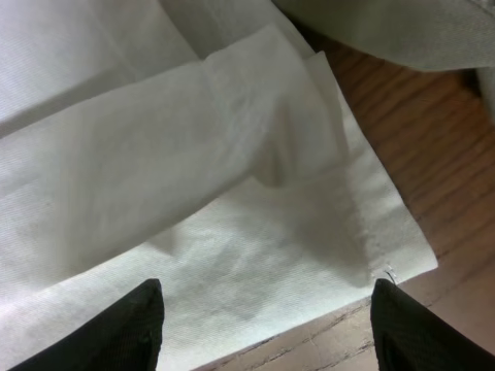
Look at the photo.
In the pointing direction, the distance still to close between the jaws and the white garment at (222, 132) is 0.03 metres.
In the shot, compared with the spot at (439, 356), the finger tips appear higher.
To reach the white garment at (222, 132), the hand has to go left.
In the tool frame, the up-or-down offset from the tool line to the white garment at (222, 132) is 0.04 metres up.
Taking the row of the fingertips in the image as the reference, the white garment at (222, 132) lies above it.
